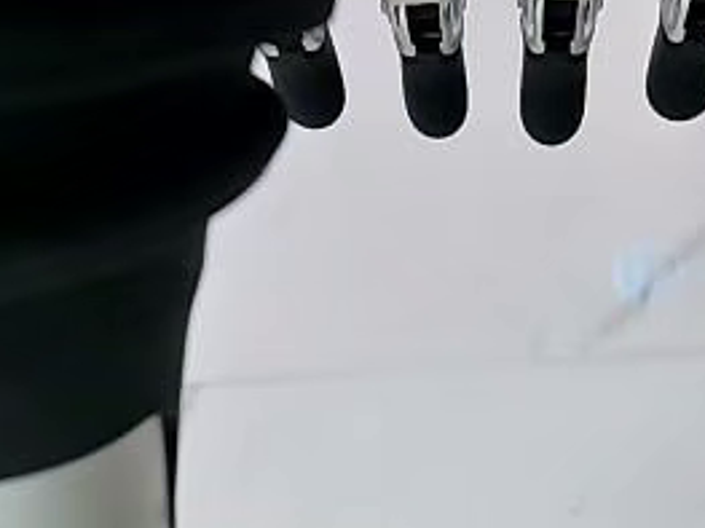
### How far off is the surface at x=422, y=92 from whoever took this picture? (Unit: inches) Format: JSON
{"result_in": 7.8}

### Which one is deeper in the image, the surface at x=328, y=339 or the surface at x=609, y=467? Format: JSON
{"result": "surface at x=328, y=339"}

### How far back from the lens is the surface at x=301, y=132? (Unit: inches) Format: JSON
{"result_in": 28.4}

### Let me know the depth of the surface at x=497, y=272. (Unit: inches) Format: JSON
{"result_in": 25.7}

